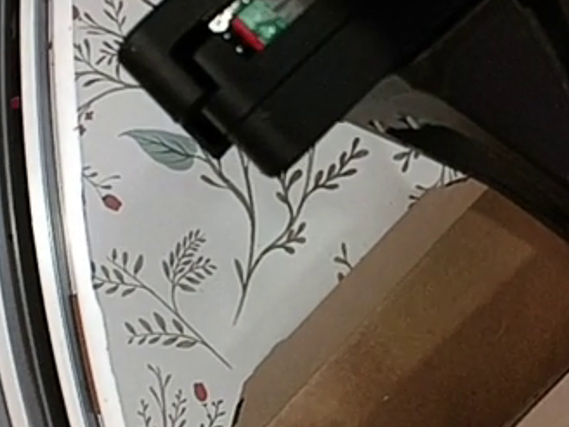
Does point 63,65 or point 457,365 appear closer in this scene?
point 457,365

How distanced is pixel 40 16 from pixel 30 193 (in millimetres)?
82

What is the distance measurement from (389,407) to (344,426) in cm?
1.2

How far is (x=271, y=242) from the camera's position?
241 mm

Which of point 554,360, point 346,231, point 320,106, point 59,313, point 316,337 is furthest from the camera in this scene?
point 59,313

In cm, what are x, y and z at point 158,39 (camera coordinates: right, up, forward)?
(-1.6, 2.2, 7.2)

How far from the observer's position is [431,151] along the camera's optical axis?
0.427 feet

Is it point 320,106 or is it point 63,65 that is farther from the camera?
point 63,65

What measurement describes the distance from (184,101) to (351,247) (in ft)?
0.565

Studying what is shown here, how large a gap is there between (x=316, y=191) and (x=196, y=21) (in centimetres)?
17.1

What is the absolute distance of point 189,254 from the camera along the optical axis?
24.3 centimetres

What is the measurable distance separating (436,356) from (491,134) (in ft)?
0.228

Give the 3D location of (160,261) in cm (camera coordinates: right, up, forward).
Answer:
(-5.2, -2.0, 24.3)

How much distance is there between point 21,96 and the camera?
263 millimetres

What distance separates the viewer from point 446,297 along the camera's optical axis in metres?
0.139

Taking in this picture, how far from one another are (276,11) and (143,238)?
0.184 metres

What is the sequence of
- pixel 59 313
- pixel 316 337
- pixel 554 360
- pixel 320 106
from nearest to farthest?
pixel 320 106, pixel 554 360, pixel 316 337, pixel 59 313

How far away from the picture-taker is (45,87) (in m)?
0.258

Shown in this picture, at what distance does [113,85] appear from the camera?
24.4cm

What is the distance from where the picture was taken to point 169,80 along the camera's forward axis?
0.243ft

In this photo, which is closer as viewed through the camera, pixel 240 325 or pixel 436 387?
pixel 436 387

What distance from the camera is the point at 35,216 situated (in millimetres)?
264

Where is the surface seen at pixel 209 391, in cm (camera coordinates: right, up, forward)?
(-3.3, -7.5, 24.3)
